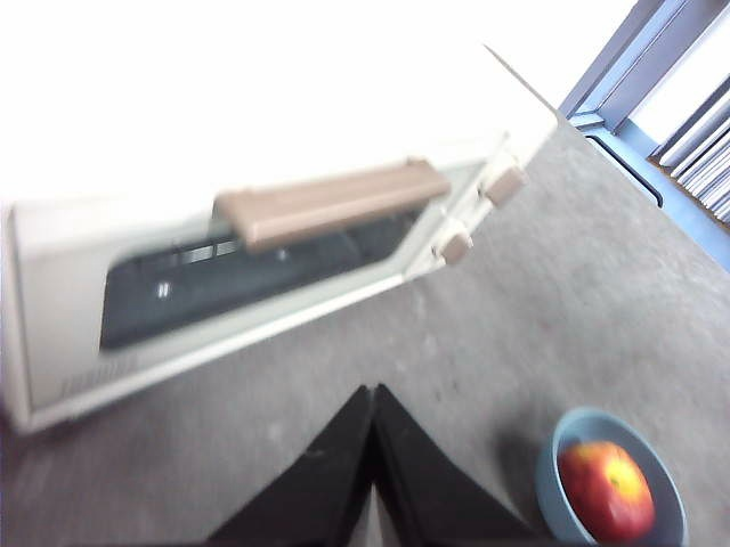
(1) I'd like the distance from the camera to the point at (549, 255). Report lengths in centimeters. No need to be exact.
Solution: about 66 cm
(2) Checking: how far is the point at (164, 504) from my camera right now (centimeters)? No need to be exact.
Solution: about 32 cm
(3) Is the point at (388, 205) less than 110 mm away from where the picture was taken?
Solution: no
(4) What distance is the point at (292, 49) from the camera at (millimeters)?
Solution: about 293 mm
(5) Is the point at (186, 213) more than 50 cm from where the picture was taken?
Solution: no
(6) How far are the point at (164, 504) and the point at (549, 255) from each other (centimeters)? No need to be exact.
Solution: about 52 cm
